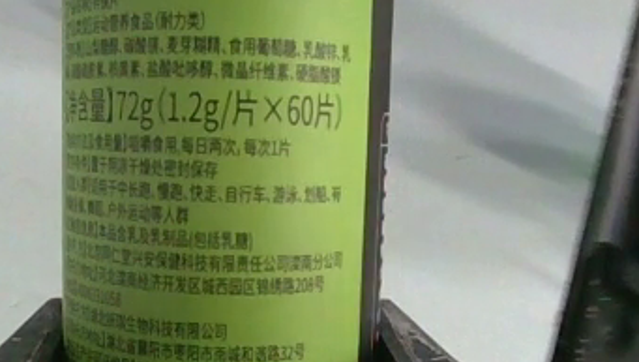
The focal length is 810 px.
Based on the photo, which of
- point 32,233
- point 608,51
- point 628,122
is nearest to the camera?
point 32,233

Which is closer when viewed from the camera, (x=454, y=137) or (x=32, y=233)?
(x=32, y=233)

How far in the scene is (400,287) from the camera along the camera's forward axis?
1.397 ft

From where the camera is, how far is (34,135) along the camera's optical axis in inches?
16.65

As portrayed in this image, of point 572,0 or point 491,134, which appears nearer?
point 491,134

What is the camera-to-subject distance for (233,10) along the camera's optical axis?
0.333ft

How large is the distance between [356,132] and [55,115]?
0.357m

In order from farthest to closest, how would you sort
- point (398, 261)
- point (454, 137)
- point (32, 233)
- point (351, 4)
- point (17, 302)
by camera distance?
point (454, 137) → point (398, 261) → point (32, 233) → point (17, 302) → point (351, 4)

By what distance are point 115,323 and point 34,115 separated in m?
0.353

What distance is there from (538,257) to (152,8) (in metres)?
0.395

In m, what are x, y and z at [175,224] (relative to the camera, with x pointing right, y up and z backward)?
(-0.019, -0.006, -0.103)

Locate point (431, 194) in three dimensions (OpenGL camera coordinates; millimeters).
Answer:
(63, -8, -473)

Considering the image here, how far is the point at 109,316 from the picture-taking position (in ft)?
0.352

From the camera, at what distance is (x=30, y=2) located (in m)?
0.482

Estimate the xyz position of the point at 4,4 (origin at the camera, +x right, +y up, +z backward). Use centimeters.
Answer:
(-19.1, 10.7, -47.7)

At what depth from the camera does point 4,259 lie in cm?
37.4

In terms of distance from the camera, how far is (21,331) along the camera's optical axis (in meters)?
0.118

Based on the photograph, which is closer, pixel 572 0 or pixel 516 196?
pixel 516 196

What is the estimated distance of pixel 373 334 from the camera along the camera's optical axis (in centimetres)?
12.2

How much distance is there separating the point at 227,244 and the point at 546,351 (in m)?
0.356

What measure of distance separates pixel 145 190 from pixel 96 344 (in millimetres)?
23

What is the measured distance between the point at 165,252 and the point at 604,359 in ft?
1.228

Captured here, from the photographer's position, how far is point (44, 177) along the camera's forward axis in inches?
16.09
